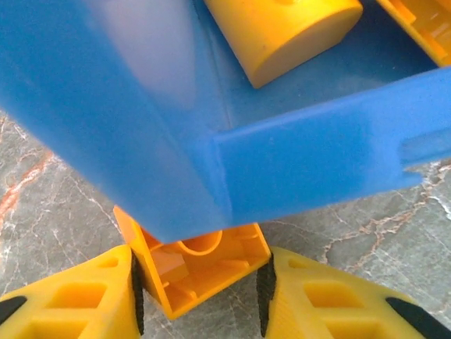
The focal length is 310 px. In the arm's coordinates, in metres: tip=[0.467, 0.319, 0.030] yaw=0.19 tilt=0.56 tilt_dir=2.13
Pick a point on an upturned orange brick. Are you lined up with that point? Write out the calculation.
Upturned orange brick: at (195, 265)
Going straight down, the gripper lands at: (205, 263)
Offset right in the image ≈ -0.003 m
Offset up in the image ≈ 0.000 m
Image right, in the arm's axes = (cos(yaw), sin(yaw)) = (cos(0.19), sin(0.19)) = (0.982, 0.189)
Image up, in the arm's axes = (-sin(yaw), cos(yaw)) = (-0.189, 0.982)
Move = offset right × image right + offset up × image up = -0.003 × (0.982, 0.189) + 0.000 × (-0.189, 0.982) = (-0.003, -0.001) m
Target = tip + move = (0.467, 0.319) + (-0.003, -0.001) = (0.464, 0.318) m
Length of the move = √((-0.003)² + (-0.001)²) = 0.003 m
Lined up (within 0.02 m)? 0.003 < 0.02, so yes
